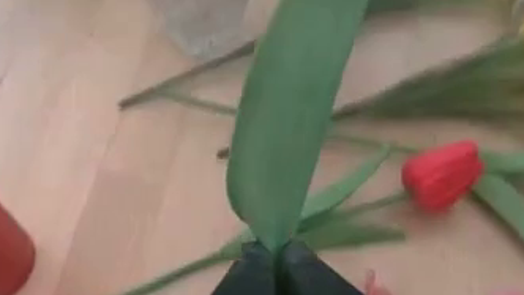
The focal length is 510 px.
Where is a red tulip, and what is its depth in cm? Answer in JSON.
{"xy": [441, 174], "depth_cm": 27.5}
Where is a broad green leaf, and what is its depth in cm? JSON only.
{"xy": [311, 65], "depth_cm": 10.7}
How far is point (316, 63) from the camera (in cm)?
10.7
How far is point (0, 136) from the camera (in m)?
0.34
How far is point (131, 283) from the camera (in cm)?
28.8
